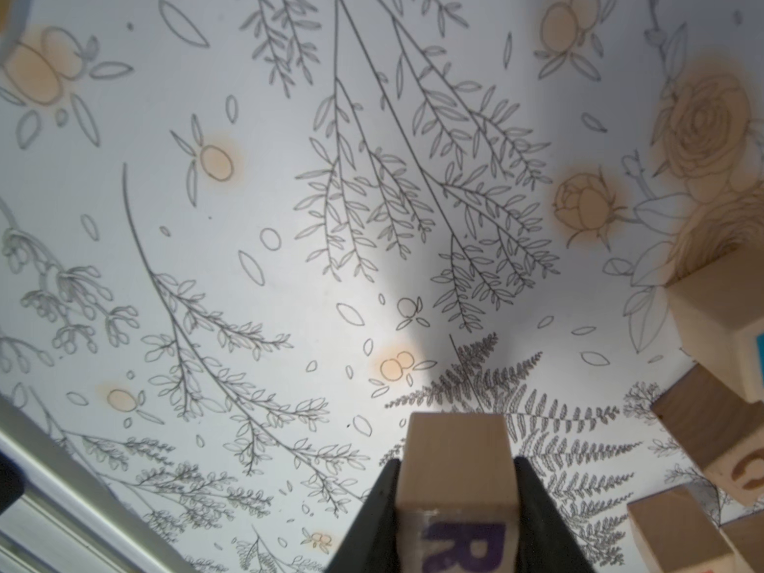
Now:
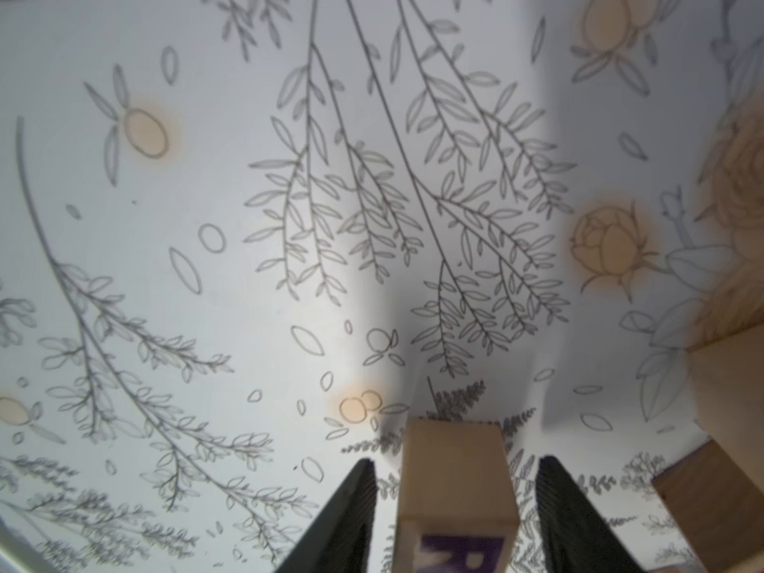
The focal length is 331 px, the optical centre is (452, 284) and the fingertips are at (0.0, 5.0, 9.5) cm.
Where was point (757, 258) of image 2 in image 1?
[711, 201]
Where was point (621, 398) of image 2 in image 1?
[613, 335]
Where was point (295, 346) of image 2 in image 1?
[340, 320]
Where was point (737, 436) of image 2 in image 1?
[708, 349]
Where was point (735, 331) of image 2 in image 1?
[702, 265]
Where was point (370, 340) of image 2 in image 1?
[400, 308]
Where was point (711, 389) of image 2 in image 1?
[686, 316]
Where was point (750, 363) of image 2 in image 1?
[712, 287]
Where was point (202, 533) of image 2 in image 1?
[276, 493]
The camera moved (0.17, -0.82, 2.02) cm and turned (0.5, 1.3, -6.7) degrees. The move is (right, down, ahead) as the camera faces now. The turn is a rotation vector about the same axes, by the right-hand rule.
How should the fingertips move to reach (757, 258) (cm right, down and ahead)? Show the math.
In image 1: (711, 201)
Lens distortion: small
Corrected for the turn = (711, 201) rotated by (-0.5, -1.3, 6.7) degrees = (706, 235)
Disparity in x = 706 - 757 = -51 px
Pixels from centre = 706 - 452 = 254 px
Depth = (focal length * move right - pixels from centre * move ahead) / disparity = (331 * 0.17 - 254 * 2.02) / (-51) = (56.27 - 513.08) / (-51) = -456.81 / (-51) = 9.0 cm
Right of the camera = (x - centre x) * depth / focal length = (757 - 452) * 9.0 / 331 = 8.3 cm
Down from the camera = (y - centre y) * depth / focal length = (258 - 284) * 9.0 / 331 = -0.7 cm
From the fingertips = (right, down, depth) - fingertips = (8.3, -0.7, 9.0) - (0.0, 5.0, 9.5) = (8.3, -5.7, -0.5) cm
Between the fingers? no
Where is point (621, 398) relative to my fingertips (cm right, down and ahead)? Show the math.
In image 1: (613, 335)
Lens distortion: small
Corrected for the turn = (613, 335) rotated by (-0.5, -1.3, 6.7) degrees = (597, 355)
Disparity in y = 355 - 398 = -43 px
Pixels from centre = 355 - 284 = 71 px
Depth = (focal length * move down - pixels from centre * move ahead) / disparity = (331 * (-0.82) - 71 * 2.02) / (-43) = (-271.42 - 143.42) / (-43) = -414.84 / (-43) = 9.6 cm
Right of the camera ≈ 4.9 cm
Down from the camera ≈ 3.1 cm
From the fingertips = (right, down, depth) - fingertips = (4.9, 3.1, 9.6) - (0.0, 5.0, 9.5) = (4.9, -1.9, 0.1) cm
Between the fingers? maybe
